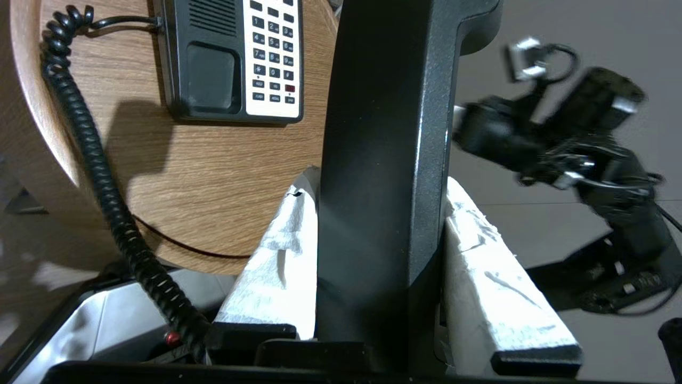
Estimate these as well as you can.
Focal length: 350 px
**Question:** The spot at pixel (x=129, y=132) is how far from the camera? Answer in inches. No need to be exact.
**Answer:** 12 inches

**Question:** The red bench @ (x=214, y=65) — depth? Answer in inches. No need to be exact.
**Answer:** no red bench visible

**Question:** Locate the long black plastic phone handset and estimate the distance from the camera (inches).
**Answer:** (x=383, y=160), 3 inches

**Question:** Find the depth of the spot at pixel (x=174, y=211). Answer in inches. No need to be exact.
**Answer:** 13 inches

